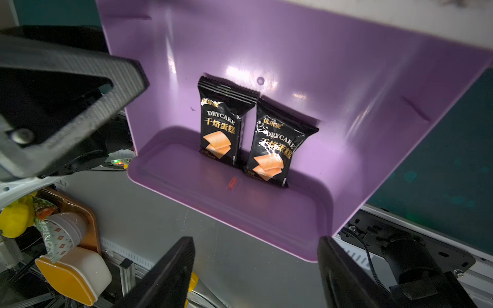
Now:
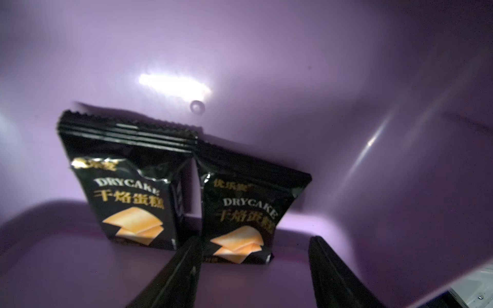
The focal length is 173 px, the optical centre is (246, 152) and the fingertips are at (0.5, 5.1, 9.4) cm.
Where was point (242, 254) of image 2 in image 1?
[269, 175]
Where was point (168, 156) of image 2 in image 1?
[242, 104]
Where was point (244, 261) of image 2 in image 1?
[269, 180]
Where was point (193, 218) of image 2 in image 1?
[246, 151]
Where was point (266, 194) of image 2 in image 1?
[290, 133]
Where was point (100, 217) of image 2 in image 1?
[202, 134]
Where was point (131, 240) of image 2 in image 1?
[212, 153]
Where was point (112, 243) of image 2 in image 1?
[201, 154]
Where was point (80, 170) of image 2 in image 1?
[203, 105]
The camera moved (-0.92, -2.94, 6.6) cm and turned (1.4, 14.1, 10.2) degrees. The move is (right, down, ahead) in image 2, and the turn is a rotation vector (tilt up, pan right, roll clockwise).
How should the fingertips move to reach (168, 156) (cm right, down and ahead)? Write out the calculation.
Same point in image 1: (242, 104)
Lens distortion: small, but non-square pixels can throw off triangulation
Depth by eye ≈ 7.9 cm
Right of the camera = (x - centre x) * depth / focal length = (168 - 246) * 7.9 / 173 = -3.6 cm
Down from the camera = (y - centre y) * depth / focal length = (156 - 152) * 7.9 / 173 = 0.2 cm
Offset = (right, down, depth) - fingertips = (-3.6, 0.2, 7.9) - (0.5, 5.1, 9.4) = (-4.1, -4.9, -1.5) cm
Between the fingers? no
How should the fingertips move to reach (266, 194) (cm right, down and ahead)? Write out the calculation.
Same point in image 1: (290, 133)
Lens distortion: small, but non-square pixels can throw off triangulation
Depth by eye ≈ 8.8 cm
Right of the camera = (x - centre x) * depth / focal length = (266 - 246) * 8.8 / 173 = 1.0 cm
Down from the camera = (y - centre y) * depth / focal length = (194 - 152) * 8.8 / 173 = 2.1 cm
Offset = (right, down, depth) - fingertips = (1.0, 2.1, 8.8) - (0.5, 5.1, 9.4) = (0.5, -3.0, -0.6) cm
Between the fingers? no
